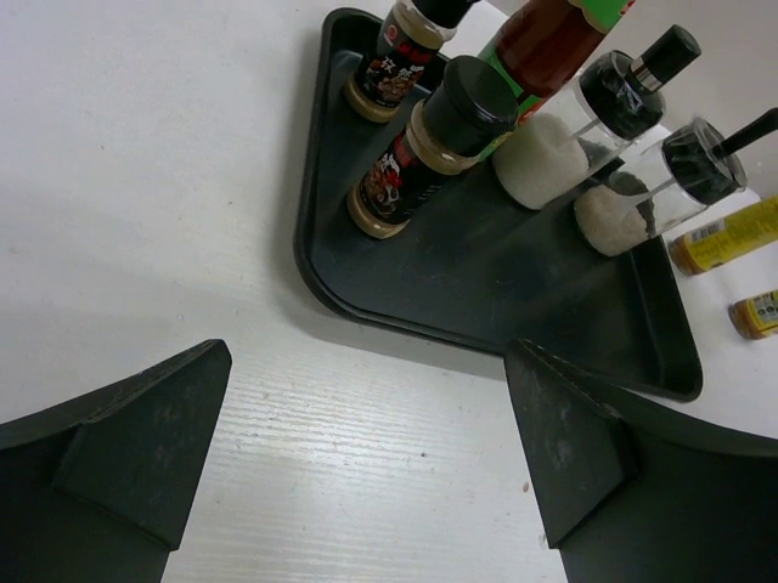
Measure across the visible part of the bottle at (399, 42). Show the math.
Physical span ≈ 3.4 cm
Endpoints: (381, 29), (427, 64)
Span in the image = sqrt((427 - 381)^2 + (64 - 29)^2) = 58 px
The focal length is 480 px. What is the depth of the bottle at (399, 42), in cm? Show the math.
Depth = focal length * physical span / span in the image = 480 * 3.4 / 58 = 28.1 cm
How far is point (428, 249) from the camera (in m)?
0.30
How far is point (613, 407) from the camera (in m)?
0.09
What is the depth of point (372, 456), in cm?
22.8
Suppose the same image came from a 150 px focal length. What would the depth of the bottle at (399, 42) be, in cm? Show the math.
Depth = focal length * physical span / span in the image = 150 * 3.4 / 58 = 8.8 cm
